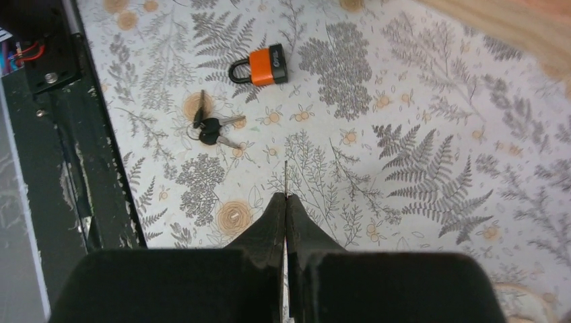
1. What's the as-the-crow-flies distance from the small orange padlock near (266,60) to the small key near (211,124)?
~10.2 cm
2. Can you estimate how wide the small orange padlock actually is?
Somewhere near 4.2 cm.
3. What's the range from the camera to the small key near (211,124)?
Maybe 35.1 cm.
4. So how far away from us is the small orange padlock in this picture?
34.6 cm, roughly.
